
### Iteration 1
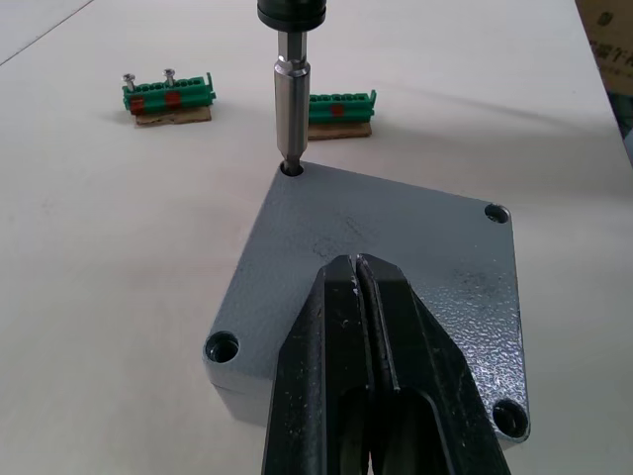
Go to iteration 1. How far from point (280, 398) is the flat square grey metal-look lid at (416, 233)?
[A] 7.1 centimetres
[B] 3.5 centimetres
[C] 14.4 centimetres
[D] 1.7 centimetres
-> A
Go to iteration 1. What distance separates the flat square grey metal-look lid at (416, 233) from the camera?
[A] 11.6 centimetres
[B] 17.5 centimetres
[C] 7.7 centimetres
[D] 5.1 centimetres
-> A

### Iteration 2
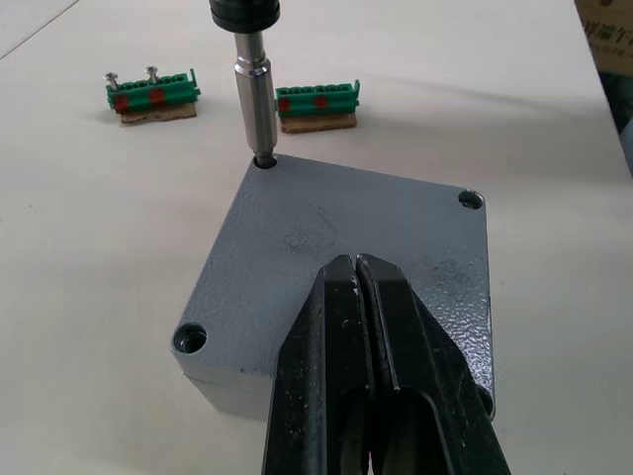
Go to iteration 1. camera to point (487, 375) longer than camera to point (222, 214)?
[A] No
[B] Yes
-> A
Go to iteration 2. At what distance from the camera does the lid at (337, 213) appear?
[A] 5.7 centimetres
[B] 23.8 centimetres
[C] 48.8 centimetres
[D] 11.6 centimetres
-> D
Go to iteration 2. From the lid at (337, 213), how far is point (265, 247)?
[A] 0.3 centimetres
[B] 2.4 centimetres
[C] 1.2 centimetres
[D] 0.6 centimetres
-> B
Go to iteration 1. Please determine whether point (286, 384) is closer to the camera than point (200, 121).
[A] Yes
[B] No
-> A
